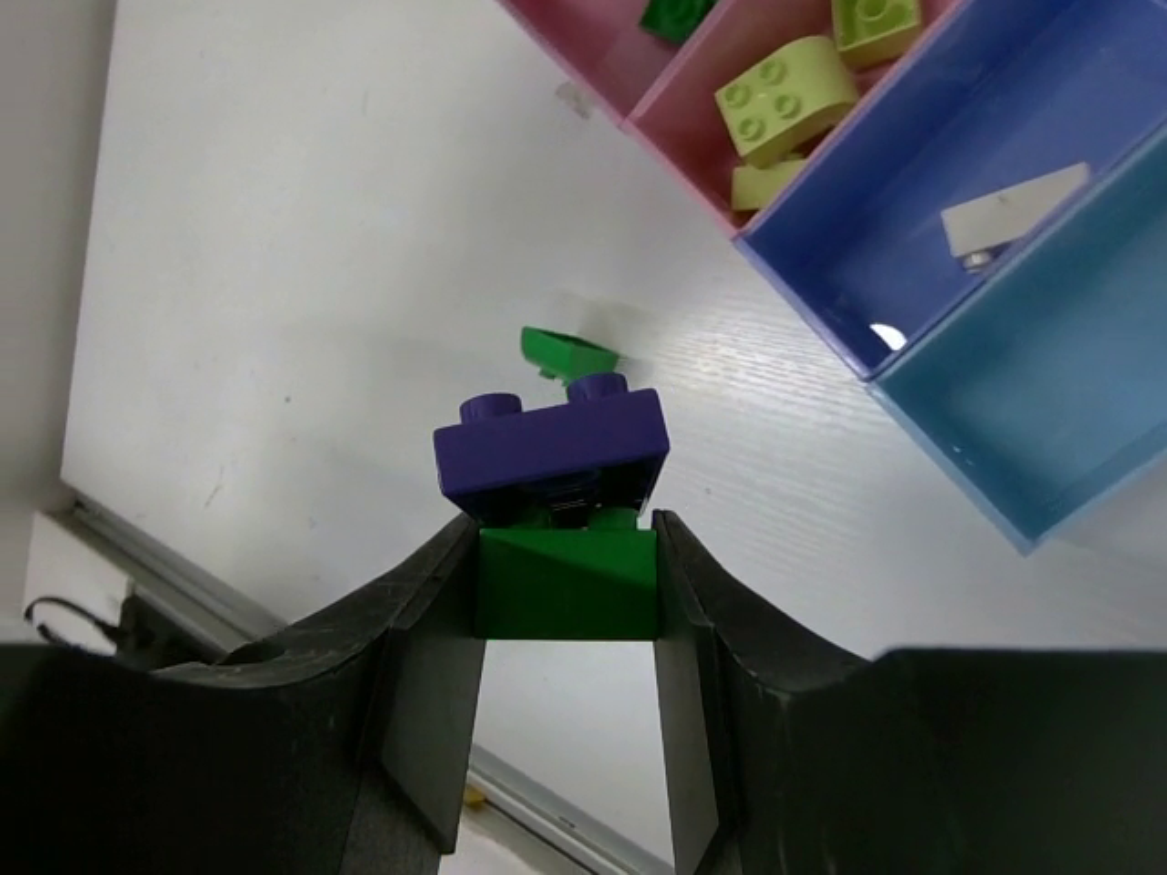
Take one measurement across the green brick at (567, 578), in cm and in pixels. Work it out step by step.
True span ≈ 1.8 cm
Opposite edges: (567, 529), (567, 638)
Span in the image = 638 − 529 = 109 px
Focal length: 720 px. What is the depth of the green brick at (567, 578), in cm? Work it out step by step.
Distance = focal length × true span / span in the image = 720 × 1.8 / 109 = 11.9 cm
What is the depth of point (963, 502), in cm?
29.8
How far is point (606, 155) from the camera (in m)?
0.388
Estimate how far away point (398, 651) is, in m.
0.079
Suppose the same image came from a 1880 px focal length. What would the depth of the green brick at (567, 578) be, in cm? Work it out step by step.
Distance = focal length × true span / span in the image = 1880 × 1.8 / 109 = 31.0 cm
